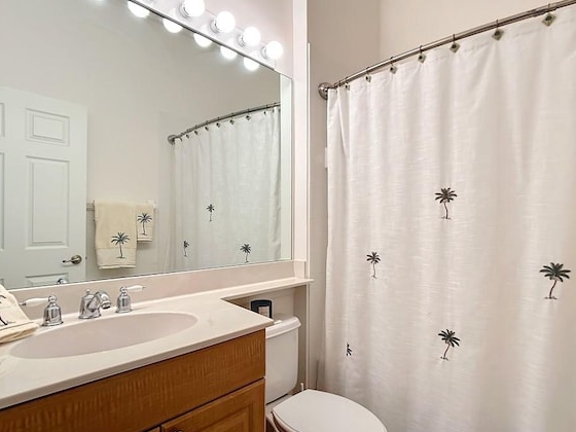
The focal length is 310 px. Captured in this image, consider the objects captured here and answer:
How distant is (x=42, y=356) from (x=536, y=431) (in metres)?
1.53

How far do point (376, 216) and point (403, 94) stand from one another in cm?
55

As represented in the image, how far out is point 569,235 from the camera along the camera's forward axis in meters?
1.00

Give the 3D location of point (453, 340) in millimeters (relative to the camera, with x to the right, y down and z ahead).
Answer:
(652, 493, 1229)

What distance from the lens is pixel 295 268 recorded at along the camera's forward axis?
65.7 inches

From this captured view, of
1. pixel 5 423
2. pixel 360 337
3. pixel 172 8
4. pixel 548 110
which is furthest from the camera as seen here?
pixel 360 337

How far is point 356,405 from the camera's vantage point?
1.24 m

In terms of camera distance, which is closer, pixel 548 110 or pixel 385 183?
pixel 548 110

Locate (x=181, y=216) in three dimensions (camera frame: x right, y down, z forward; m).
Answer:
(-0.45, 0.00, 1.33)

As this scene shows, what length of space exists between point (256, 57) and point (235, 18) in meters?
0.20

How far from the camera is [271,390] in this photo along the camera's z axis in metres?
1.32

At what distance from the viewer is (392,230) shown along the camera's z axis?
140cm

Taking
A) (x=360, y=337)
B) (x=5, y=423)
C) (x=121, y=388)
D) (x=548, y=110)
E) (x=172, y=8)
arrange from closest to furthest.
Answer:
(x=5, y=423) < (x=121, y=388) < (x=548, y=110) < (x=172, y=8) < (x=360, y=337)

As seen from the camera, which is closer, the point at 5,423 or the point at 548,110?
the point at 5,423

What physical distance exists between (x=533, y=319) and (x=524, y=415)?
0.34m

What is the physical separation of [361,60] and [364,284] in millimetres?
1399

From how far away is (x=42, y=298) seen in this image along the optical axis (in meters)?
0.93

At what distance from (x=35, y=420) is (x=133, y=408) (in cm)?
17

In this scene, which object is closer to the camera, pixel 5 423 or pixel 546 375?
pixel 5 423

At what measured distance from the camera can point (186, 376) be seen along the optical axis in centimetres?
76

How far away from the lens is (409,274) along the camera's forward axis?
1.36 meters

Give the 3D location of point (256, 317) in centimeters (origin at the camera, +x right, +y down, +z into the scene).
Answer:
(-10, 32, 99)

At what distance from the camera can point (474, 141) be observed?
3.83 ft
